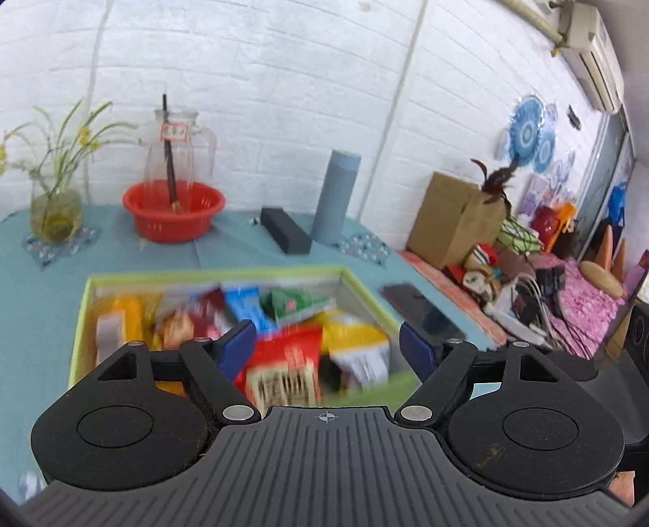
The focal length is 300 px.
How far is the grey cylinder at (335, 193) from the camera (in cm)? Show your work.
True span ≈ 18.5 cm
Opposite edges: (322, 243), (347, 152)
Span in pixels = √((347 − 322)² + (243 − 152)²) = 94 px
Distance from the camera = focal length × true span ÷ span in pixels = 300 × 18.5 ÷ 94 = 59.0 cm
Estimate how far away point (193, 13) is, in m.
0.376
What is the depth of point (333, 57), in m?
0.542
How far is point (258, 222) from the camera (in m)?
0.612
